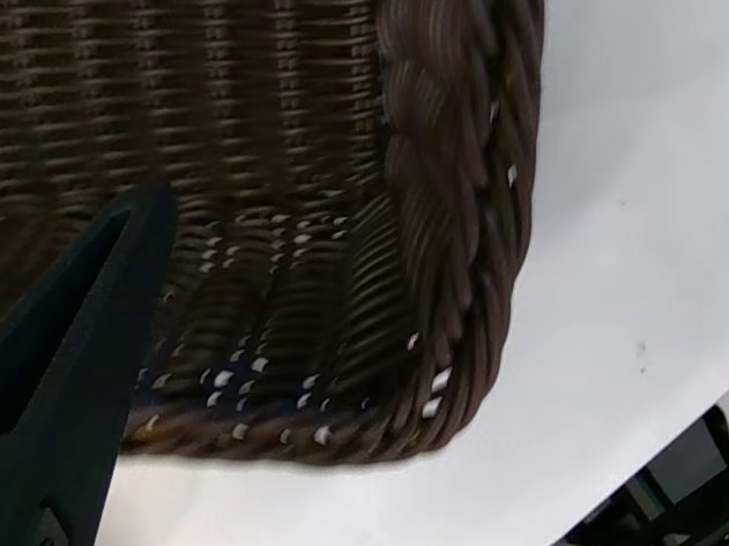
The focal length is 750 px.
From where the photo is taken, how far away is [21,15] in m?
0.201

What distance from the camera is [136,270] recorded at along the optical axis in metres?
0.107

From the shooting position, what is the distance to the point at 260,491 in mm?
317

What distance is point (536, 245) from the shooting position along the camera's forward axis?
0.263 meters

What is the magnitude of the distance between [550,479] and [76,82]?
0.226 metres

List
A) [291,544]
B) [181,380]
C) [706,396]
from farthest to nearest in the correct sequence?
[291,544] → [706,396] → [181,380]

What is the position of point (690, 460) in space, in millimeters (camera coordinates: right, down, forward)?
(123, 70, 280)

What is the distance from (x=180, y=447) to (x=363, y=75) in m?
0.108

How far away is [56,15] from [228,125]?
5.4 centimetres

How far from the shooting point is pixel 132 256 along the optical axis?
106 millimetres

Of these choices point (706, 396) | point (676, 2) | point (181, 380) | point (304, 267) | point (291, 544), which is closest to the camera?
point (181, 380)

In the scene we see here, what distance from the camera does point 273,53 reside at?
0.203m

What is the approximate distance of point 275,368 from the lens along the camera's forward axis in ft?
0.543

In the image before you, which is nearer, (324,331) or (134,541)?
(324,331)

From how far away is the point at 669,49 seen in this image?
0.232 m

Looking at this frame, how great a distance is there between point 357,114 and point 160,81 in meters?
0.056

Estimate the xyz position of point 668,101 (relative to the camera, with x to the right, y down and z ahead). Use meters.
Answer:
(0.100, -0.057, 0.239)

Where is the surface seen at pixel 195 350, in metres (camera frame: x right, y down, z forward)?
(-0.038, 0.017, 0.171)

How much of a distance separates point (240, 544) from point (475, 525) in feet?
0.333

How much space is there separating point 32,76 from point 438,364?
14.1 cm

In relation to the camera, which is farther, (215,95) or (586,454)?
(586,454)

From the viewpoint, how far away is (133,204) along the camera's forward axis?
114 mm
